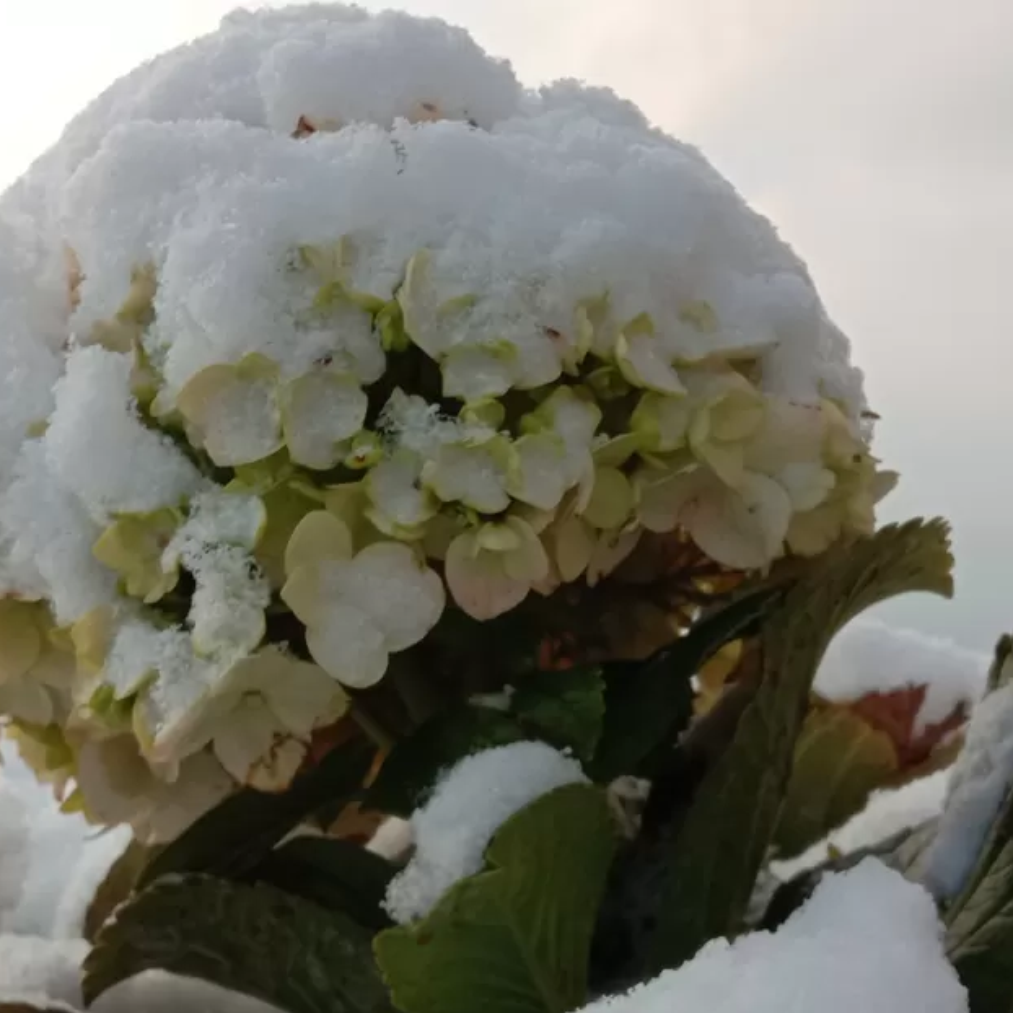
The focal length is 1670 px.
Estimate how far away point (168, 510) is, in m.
0.27
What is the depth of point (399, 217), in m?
0.27
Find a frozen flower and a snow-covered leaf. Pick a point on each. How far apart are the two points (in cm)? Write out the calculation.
Frozen flower: pixel (259, 719), depth ~ 27.1 cm
Snow-covered leaf: pixel (772, 735), depth ~ 28.8 cm
Offset across the image ~ 8.5 cm
Depth offset = 28.8 - 27.1 = 1.7 cm
Total distance = sqrt(offset across the image**2 + depth offset**2) = sqrt(8.5**2 + 1.7**2) = 8.7 cm
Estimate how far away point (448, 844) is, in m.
0.27
